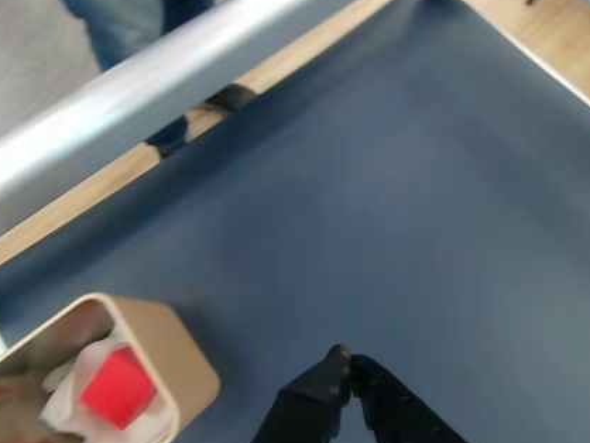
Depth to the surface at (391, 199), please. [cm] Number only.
22.2
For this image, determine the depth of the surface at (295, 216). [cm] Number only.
22.0
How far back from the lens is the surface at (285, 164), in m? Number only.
0.230
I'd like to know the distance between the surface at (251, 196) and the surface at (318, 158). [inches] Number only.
2.0
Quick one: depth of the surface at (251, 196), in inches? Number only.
8.8
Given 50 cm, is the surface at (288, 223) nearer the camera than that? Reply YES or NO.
YES
